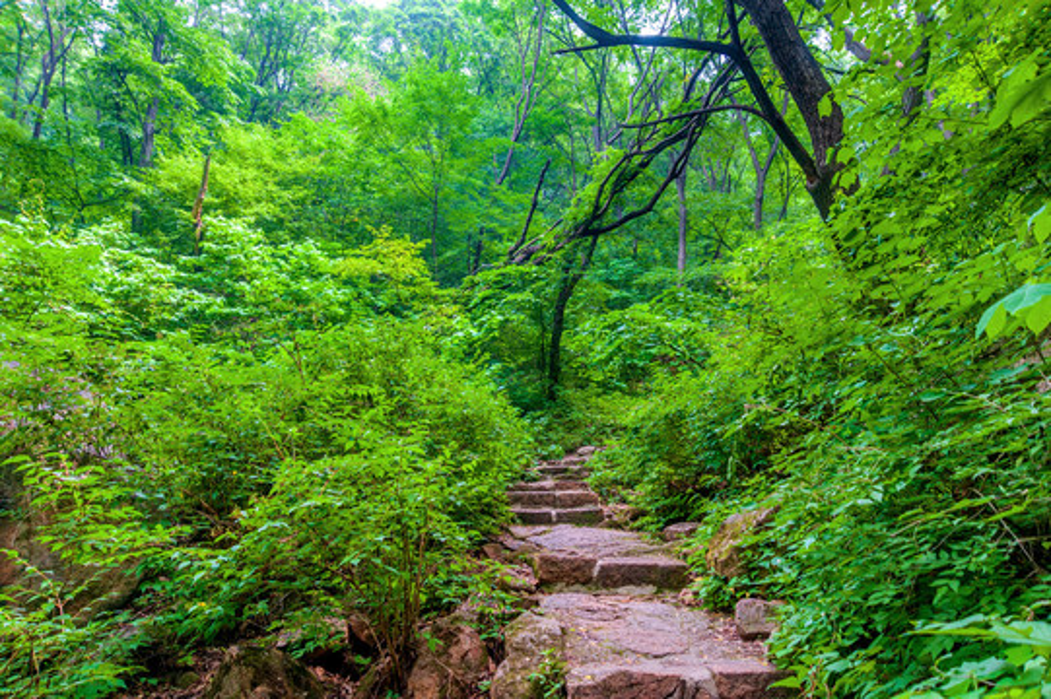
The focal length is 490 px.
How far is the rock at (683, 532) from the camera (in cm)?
404.3
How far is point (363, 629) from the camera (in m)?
2.627
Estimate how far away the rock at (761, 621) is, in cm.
241.8
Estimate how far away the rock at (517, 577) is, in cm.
328.4
